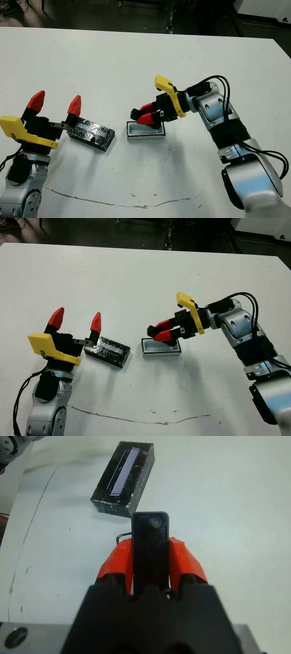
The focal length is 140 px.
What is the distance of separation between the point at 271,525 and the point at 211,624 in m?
0.168

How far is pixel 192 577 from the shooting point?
0.233ft

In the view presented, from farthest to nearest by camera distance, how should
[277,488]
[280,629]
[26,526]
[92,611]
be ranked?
[26,526] > [277,488] > [280,629] > [92,611]

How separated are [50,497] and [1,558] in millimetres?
115

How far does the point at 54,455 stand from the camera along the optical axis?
0.822 ft

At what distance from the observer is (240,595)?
0.134 meters

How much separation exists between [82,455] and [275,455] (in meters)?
0.305

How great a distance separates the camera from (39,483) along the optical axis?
23.0cm

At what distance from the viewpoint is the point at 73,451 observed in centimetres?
24.6

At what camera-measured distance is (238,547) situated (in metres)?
0.150

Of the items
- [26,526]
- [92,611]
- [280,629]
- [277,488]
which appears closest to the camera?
[92,611]

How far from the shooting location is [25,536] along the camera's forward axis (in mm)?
197

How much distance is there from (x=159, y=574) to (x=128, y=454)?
173mm

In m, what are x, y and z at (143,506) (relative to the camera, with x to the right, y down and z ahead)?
(-0.009, -0.065, 0.185)

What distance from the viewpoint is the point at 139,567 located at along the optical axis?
111 mm

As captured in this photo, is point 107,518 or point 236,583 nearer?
point 236,583

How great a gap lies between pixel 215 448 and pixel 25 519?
310 millimetres

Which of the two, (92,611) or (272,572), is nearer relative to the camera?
(92,611)

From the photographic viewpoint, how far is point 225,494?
0.569 ft

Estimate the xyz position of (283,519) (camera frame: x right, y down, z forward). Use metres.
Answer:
(0.154, -0.040, 0.153)

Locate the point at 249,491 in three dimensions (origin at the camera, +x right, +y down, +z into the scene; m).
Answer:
(0.127, -0.079, 0.170)

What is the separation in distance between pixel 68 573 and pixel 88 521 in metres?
0.075

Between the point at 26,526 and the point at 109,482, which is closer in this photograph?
the point at 109,482
